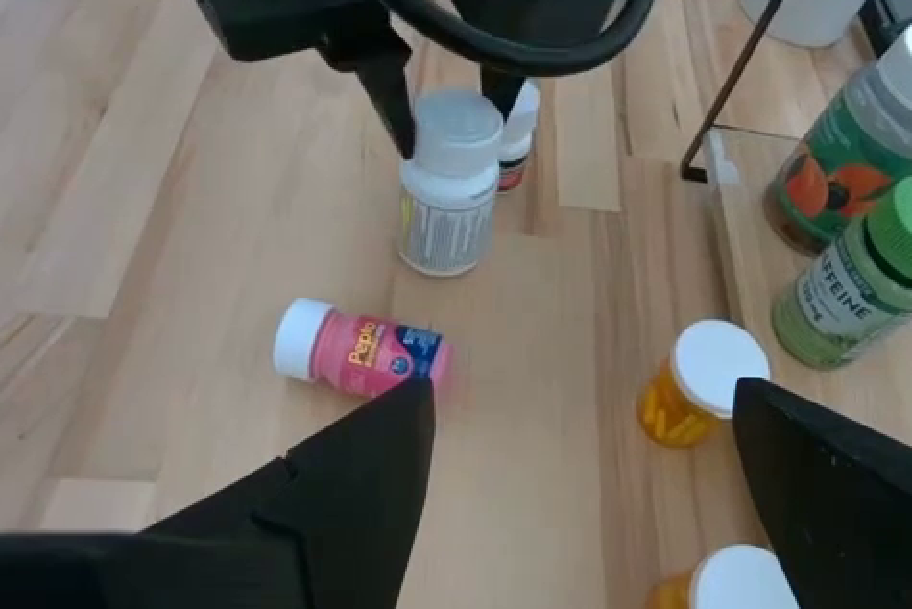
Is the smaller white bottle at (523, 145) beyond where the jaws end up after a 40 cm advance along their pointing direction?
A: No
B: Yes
A: No
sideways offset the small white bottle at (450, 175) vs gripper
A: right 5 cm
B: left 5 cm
B: left 5 cm
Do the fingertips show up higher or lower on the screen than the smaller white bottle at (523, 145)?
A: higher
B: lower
B: lower
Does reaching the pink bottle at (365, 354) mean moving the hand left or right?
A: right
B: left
B: left
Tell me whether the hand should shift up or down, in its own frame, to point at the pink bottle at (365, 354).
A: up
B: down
B: down
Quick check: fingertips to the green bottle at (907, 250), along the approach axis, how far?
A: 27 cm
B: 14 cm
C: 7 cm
B: 14 cm
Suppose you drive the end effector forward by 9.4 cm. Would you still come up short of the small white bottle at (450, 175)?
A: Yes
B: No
A: Yes
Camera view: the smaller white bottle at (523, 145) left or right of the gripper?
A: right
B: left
B: left
